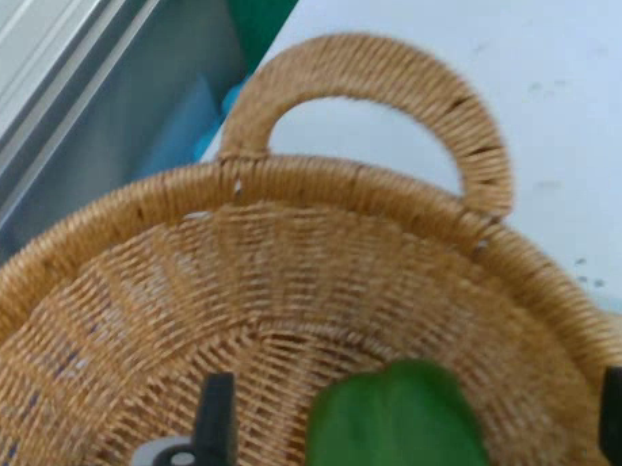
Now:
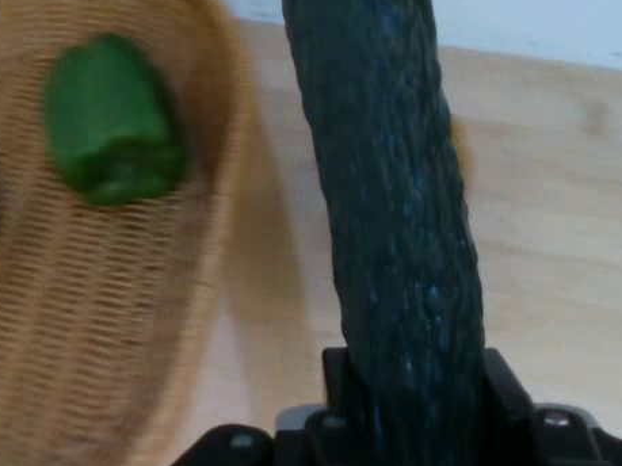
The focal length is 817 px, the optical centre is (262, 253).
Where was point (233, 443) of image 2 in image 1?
out of view
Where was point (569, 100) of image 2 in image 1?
out of view
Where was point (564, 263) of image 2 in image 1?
out of view
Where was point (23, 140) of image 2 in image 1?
[240, 463]
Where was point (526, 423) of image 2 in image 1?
on the gripper
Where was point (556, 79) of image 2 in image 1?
out of view
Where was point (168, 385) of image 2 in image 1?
out of view
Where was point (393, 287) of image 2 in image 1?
out of view
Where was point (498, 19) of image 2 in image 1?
out of view
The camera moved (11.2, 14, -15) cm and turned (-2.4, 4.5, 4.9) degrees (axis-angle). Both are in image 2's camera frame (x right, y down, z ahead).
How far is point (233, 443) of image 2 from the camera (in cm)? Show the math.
In image 1: out of view, so can't triangulate
Depth ≈ 13.3 cm
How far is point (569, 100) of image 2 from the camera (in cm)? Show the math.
In image 1: out of view, so can't triangulate
Depth ≈ 44.7 cm
